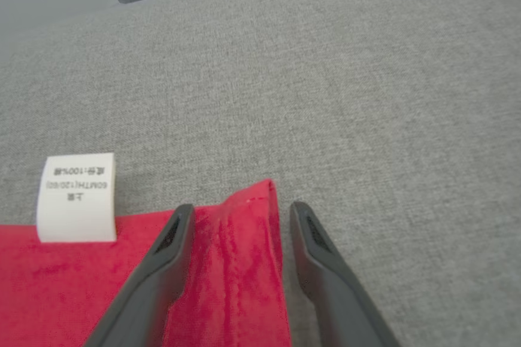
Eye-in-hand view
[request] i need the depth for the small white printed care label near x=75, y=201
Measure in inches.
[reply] 4.0
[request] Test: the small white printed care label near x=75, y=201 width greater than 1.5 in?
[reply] no
